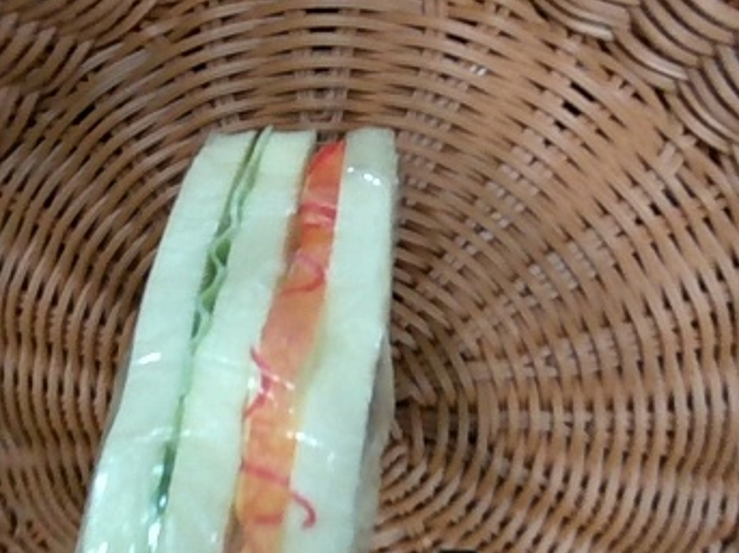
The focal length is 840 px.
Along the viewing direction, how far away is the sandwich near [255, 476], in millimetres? Around 148 millimeters.
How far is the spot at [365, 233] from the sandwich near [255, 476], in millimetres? Around 55 millimeters.
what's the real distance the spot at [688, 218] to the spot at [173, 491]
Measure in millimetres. I'd say 136 millimeters.
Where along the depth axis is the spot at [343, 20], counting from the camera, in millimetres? Maybe 202 millimeters.
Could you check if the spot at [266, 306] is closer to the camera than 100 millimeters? nope
